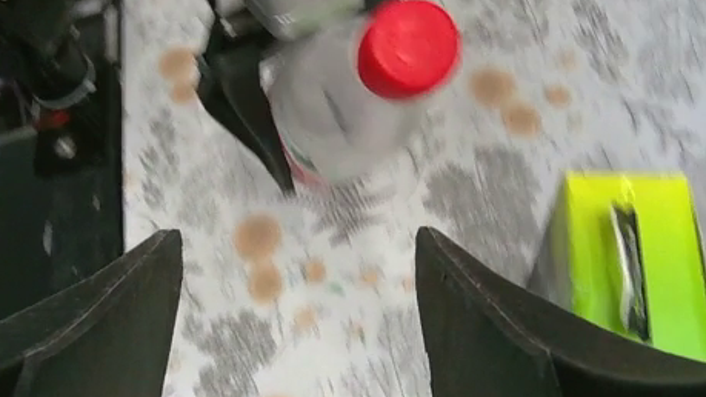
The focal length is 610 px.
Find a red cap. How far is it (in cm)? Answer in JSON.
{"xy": [411, 43], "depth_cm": 18.0}
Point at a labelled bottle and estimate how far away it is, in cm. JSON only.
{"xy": [369, 90], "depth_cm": 19.2}
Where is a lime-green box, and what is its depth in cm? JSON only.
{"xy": [577, 274], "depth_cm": 25.5}
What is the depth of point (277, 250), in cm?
48.6
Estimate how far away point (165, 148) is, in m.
0.557
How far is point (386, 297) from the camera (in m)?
0.451
